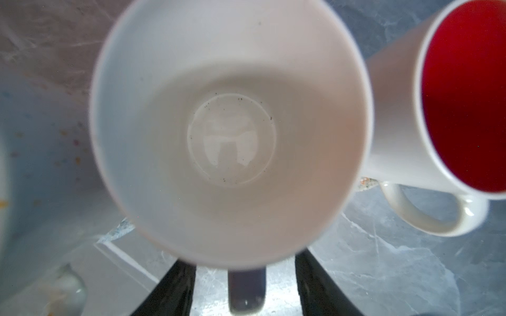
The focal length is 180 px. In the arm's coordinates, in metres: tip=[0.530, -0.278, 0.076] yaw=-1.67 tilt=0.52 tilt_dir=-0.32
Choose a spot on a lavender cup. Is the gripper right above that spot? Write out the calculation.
Lavender cup: pixel (232, 137)
Spot straight below the gripper: (245, 257)
Offset right in the picture ~ -0.004 m
Offset up in the picture ~ 0.065 m
Picture right, in the arm's axes = (cos(yaw), sin(yaw)) = (cos(-1.67), sin(-1.67)) = (-0.099, -0.995)
Picture up, in the arm's axes = (-sin(yaw), cos(yaw)) = (0.995, -0.099)
Move = offset right * picture right + offset up * picture up = -0.004 * (-0.099, -0.995) + 0.065 * (0.995, -0.099) = (0.065, -0.002) m
New position = tip + move = (0.530, -0.278) + (0.065, -0.002) = (0.595, -0.280) m
Distance to move = sqrt(0.065**2 + (-0.002)**2) = 0.065 m
Lined up (within 0.02 m)? 0.065 >= 0.02, so no
